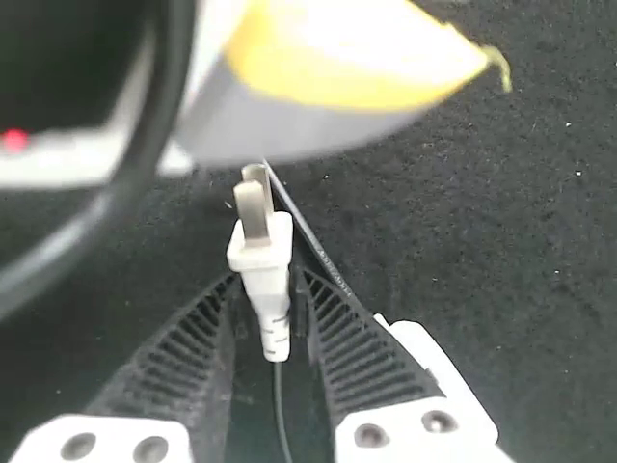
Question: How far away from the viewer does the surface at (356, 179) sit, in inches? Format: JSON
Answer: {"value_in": 6.9}

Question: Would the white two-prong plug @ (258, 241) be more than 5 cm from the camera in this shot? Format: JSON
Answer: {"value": true}

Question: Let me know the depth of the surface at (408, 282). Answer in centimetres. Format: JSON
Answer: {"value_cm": 17.1}

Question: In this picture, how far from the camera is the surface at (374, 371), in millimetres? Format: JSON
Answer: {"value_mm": 89}

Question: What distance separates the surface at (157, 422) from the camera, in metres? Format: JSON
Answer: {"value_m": 0.075}

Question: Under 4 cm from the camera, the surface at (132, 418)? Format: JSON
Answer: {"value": false}

